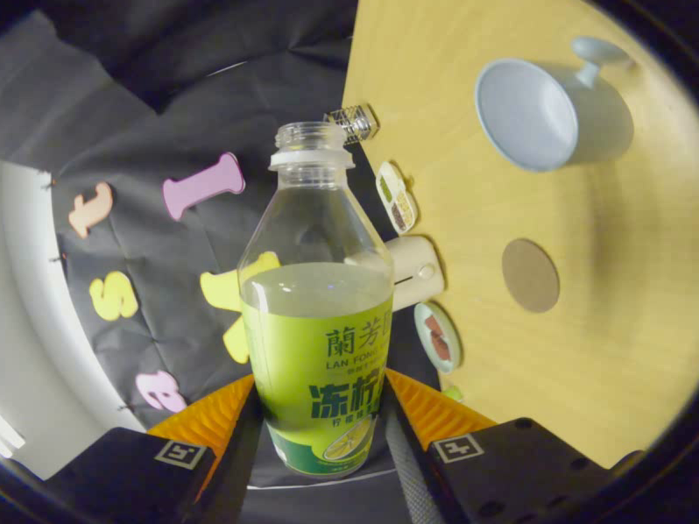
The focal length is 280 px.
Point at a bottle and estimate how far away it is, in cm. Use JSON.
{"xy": [315, 275], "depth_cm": 8.8}
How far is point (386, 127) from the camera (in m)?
0.58
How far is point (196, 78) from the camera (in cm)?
72.2
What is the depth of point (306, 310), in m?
0.09
